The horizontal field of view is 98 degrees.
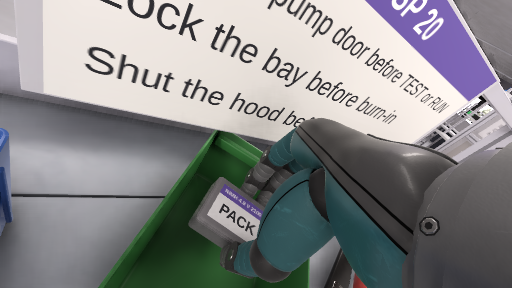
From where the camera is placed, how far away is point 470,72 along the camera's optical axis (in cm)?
24.9

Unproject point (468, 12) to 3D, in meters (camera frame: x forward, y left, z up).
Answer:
(5.801, -5.485, 3.394)

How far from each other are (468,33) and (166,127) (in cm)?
33.7

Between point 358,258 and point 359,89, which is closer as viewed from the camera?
point 358,258

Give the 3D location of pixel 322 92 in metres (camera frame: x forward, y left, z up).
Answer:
(0.203, -0.060, 0.047)

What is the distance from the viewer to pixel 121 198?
0.21 meters

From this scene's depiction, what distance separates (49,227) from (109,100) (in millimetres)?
111

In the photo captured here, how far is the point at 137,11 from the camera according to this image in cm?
11.7

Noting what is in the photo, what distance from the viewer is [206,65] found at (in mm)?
151

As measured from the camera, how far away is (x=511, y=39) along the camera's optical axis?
5.46 meters

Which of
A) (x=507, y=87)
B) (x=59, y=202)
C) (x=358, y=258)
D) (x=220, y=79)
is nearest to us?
(x=358, y=258)

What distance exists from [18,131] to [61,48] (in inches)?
5.72

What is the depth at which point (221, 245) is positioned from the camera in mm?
163

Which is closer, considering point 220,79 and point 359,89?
point 220,79

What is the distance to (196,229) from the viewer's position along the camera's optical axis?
16.0 cm

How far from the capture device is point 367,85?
214 mm

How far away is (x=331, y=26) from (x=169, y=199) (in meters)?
0.16

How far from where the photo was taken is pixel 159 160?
26.2 centimetres

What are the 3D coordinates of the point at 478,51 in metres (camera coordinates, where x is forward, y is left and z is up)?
(0.225, -0.223, 0.093)

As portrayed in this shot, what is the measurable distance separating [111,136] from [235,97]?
0.538 ft

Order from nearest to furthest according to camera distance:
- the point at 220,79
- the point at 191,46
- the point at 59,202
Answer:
1. the point at 191,46
2. the point at 220,79
3. the point at 59,202

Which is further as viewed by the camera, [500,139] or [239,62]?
[500,139]

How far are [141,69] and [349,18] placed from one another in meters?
0.14
